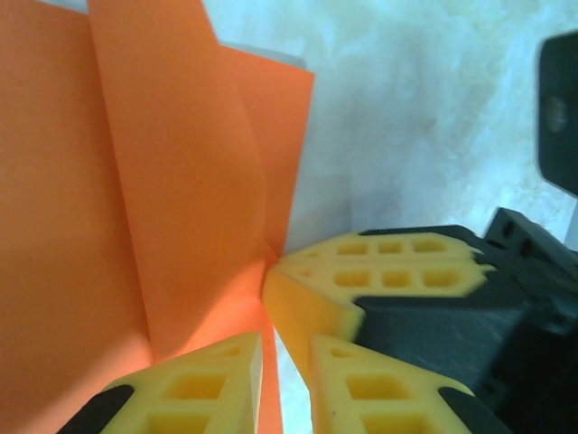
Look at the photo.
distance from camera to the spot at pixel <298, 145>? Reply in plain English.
The spot at pixel <298, 145> has a depth from the camera of 11.4 centimetres.

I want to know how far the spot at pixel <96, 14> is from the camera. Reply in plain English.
The spot at pixel <96, 14> lies at roughly 6.6 centimetres from the camera.

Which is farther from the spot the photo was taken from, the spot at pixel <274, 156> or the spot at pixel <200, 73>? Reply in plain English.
Of the spot at pixel <274, 156> and the spot at pixel <200, 73>, the one with the larger depth is the spot at pixel <274, 156>.

